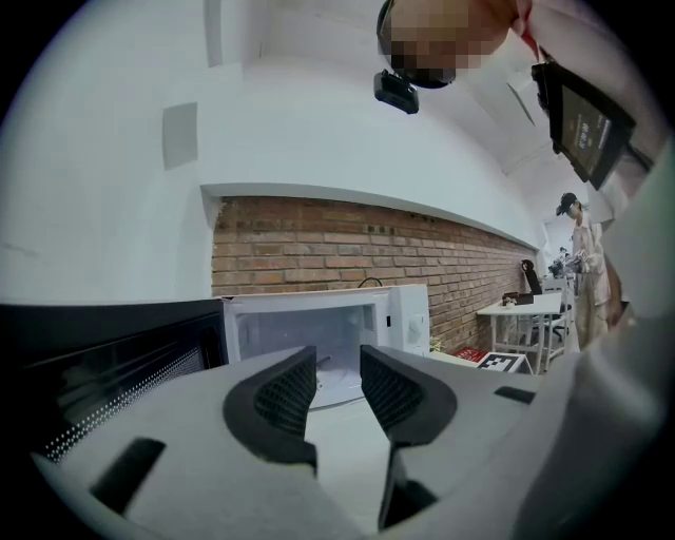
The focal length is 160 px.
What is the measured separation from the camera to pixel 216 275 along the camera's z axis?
0.549 metres

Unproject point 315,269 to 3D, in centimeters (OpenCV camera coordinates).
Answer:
(-9.7, 0.5, 67.5)

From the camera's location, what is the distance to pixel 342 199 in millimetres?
699

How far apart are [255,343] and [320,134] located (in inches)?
35.56

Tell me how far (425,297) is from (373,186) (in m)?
0.553

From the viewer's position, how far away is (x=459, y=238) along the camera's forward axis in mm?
1036

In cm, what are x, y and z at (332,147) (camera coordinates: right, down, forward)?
(-2.6, -55.6, 62.5)

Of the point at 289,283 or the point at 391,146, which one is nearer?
the point at 289,283

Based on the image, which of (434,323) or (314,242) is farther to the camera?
(434,323)

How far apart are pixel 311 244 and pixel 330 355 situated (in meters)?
0.455

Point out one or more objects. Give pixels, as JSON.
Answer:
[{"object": "door", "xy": [95, 369]}]

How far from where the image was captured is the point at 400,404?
0.211ft

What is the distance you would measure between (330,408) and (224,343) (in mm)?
248

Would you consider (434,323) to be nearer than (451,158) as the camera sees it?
Yes

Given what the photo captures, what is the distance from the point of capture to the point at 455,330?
872 mm

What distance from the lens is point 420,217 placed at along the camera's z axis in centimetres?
92.9

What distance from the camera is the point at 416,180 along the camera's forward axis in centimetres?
76.0

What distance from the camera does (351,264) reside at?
0.729 m
